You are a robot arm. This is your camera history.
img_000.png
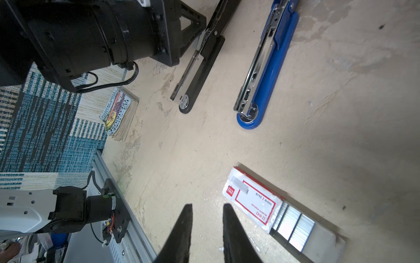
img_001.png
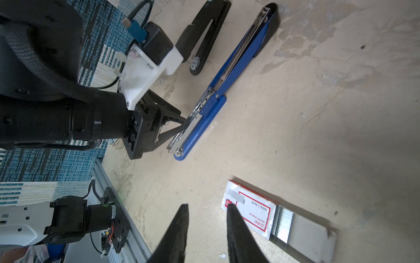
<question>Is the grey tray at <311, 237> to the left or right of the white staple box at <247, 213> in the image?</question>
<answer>right</answer>
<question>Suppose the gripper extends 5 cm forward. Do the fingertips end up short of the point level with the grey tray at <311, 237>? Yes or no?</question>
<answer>No</answer>
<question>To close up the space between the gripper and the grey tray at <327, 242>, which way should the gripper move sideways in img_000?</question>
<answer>right</answer>
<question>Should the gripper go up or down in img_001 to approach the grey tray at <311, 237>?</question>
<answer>down</answer>
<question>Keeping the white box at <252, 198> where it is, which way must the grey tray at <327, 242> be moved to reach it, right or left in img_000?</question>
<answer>left</answer>
